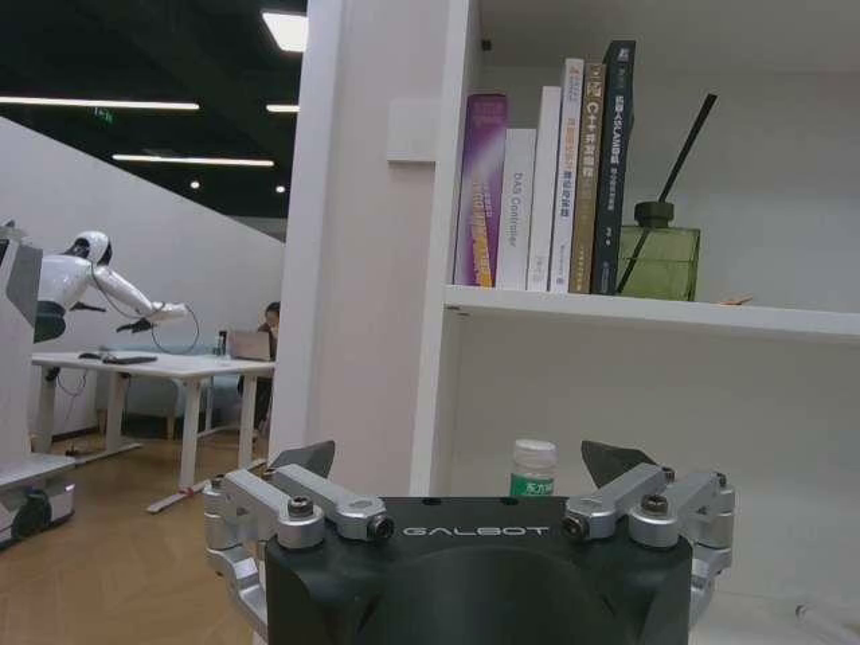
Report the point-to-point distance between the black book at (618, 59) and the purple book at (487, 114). 13.7cm
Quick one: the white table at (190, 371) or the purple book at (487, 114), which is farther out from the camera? the white table
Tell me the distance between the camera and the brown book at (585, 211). 51.7cm
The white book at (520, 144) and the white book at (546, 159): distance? 3.1cm
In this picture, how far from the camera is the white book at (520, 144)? 53.2cm
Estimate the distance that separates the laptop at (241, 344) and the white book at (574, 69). 392.2cm
